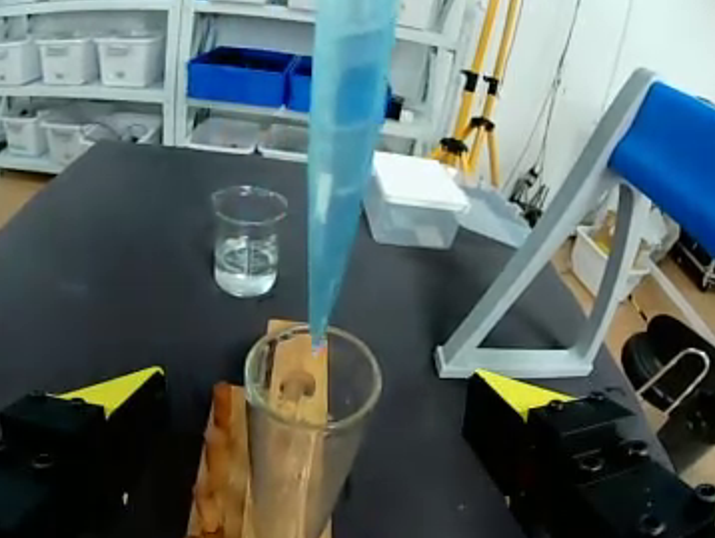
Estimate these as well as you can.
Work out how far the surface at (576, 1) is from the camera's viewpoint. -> about 6.1 feet
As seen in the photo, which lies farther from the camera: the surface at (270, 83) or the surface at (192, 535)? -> the surface at (270, 83)
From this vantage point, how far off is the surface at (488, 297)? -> about 1.0 feet
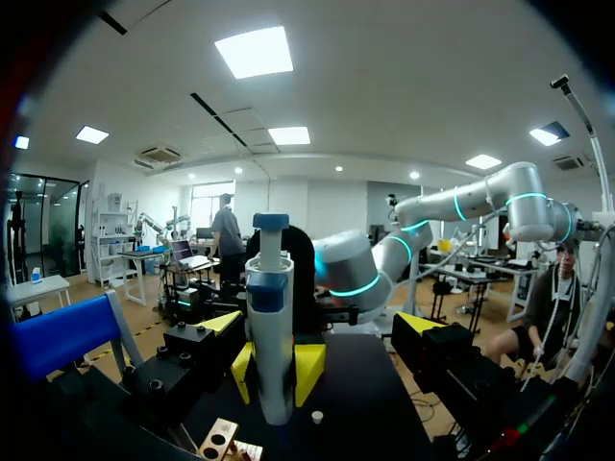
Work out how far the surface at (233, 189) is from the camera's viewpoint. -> about 17.8 feet
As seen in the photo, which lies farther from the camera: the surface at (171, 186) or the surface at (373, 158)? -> the surface at (171, 186)
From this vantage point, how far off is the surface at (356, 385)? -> about 1.3 feet
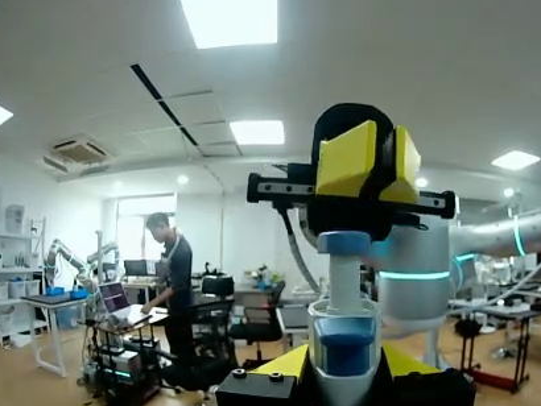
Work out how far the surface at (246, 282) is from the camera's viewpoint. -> about 14.2 feet
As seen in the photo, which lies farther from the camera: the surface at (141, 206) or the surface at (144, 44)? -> the surface at (141, 206)
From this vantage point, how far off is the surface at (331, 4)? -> about 4.6 feet
